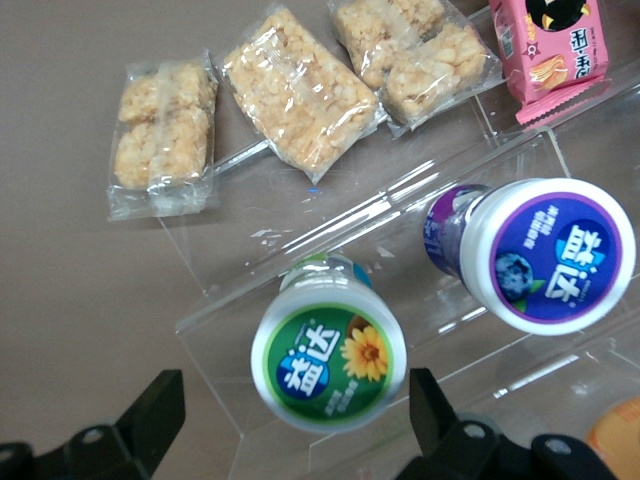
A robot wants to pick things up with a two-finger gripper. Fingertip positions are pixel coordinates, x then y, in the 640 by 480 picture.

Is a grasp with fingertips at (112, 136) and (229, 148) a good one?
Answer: Yes

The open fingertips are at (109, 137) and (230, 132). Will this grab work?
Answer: Yes

